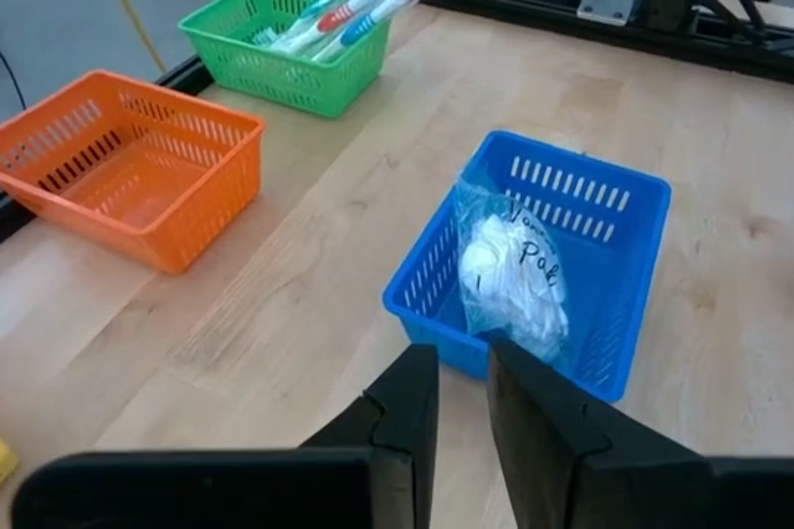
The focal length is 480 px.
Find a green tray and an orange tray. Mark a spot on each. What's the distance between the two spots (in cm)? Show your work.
Green tray: pixel (312, 87), depth ≈ 37.5 cm
Orange tray: pixel (125, 159), depth ≈ 36.0 cm
Gap across the image ≈ 15.2 cm
Depth gap = 37.5 − 36.0 = 1.5 cm
Straight-line distance = √(gap across the image² + depth gap²) = √(15.2² + 1.5²) = 15.3 cm
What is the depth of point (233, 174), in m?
0.296
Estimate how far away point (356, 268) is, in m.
0.304
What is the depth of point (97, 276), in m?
0.297
